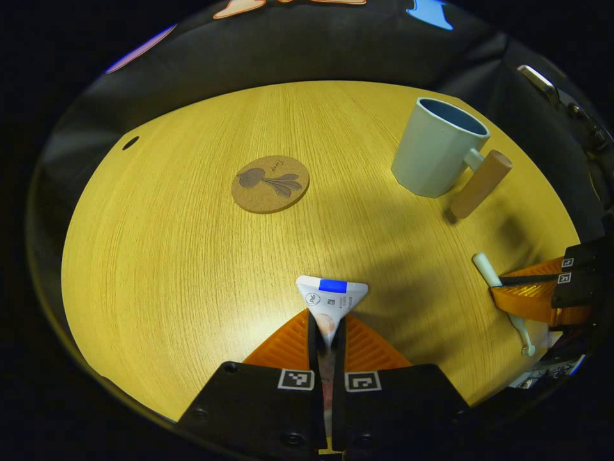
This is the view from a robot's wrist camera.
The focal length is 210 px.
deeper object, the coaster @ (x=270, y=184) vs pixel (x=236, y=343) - the coaster @ (x=270, y=184)
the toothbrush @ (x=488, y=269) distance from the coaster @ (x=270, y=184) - 240 mm
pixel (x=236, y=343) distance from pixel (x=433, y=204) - 241 mm
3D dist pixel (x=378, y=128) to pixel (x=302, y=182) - 186 mm
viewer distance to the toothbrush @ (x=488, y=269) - 136 mm
